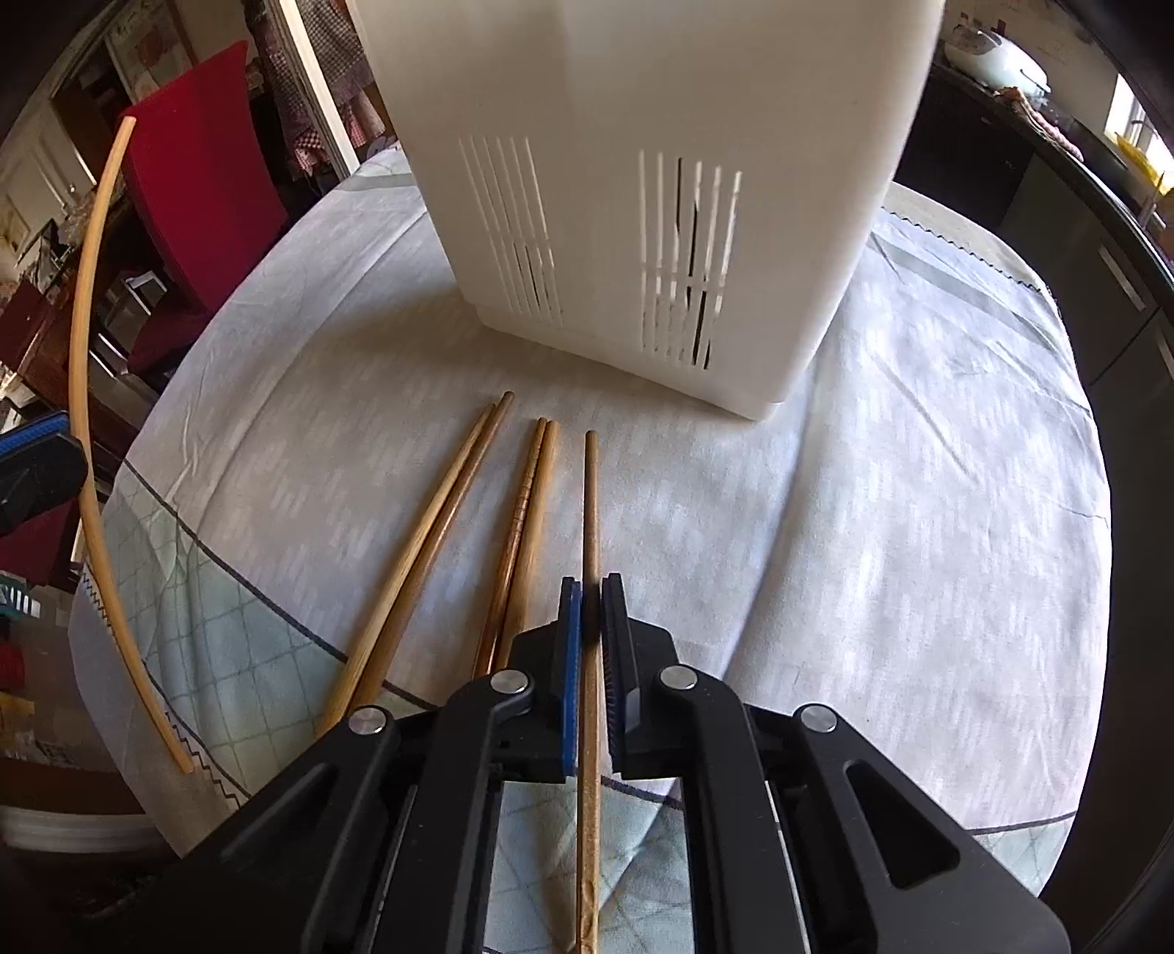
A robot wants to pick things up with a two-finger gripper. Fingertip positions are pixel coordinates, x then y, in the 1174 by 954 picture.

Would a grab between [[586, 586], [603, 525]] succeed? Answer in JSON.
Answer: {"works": false, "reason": "slips"}

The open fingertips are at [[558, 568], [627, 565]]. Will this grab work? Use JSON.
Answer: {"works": true}

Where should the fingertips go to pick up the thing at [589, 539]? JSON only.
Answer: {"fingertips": [[563, 561], [626, 549]]}

